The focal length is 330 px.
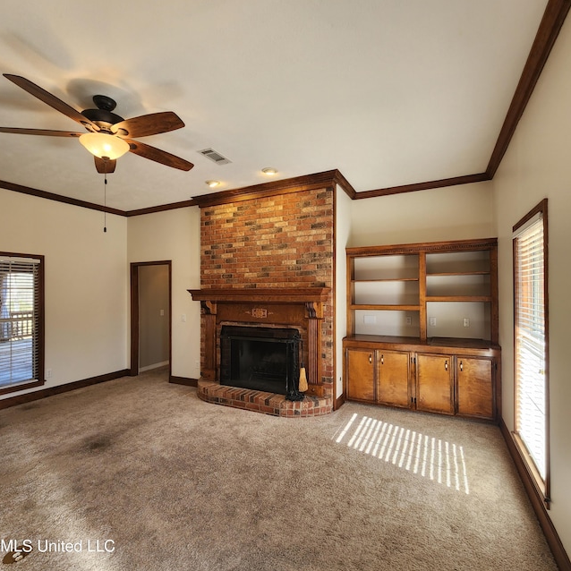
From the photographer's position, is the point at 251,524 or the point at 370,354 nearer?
the point at 251,524

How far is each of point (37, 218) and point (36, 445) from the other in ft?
9.82

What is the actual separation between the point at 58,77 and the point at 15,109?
687 millimetres

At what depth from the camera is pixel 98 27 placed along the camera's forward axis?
1752 millimetres

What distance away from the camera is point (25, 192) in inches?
171

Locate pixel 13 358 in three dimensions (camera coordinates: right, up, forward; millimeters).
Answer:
(-3532, -948, 4273)

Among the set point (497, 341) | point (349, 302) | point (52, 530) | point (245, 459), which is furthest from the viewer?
point (349, 302)

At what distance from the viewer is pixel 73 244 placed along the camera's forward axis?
4.97m

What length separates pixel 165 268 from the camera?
643cm

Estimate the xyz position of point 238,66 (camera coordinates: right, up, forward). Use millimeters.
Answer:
(-293, 1364, 2049)

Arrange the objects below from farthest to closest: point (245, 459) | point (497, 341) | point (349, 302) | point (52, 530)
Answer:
point (349, 302), point (497, 341), point (245, 459), point (52, 530)

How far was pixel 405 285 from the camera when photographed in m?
4.39

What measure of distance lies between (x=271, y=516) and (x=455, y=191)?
4.06 m

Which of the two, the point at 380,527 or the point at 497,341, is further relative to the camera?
the point at 497,341

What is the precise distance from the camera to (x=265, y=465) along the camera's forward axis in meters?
2.72

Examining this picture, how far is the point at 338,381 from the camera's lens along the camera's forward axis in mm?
4082

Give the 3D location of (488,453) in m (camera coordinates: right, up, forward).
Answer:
(1.79, -1.49, 2.91)

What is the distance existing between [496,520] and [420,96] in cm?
288

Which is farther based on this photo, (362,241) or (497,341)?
(362,241)

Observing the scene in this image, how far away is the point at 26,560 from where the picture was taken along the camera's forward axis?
5.86ft

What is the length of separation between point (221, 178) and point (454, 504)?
388cm

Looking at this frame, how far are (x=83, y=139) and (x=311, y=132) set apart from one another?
1777 mm

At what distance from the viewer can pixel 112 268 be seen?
5.53 metres
